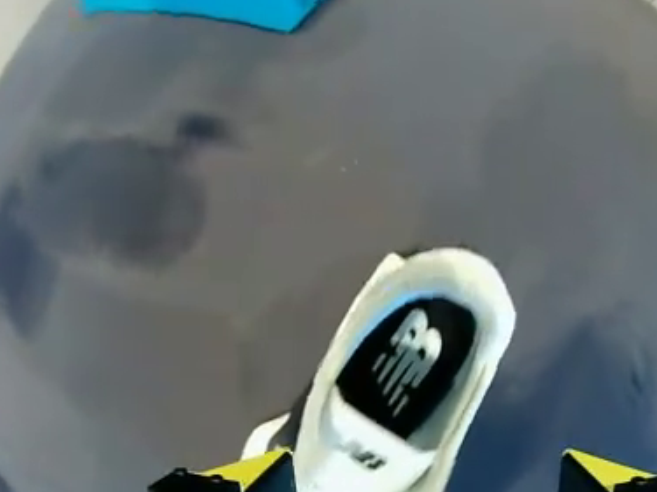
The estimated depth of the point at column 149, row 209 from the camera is 11.2 in.
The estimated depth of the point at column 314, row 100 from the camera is 11.0 in.
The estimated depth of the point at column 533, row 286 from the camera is 9.3 in.
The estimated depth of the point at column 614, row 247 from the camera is 9.2 in.
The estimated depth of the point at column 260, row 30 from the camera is 11.9 in.
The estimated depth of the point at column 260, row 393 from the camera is 9.8 in.
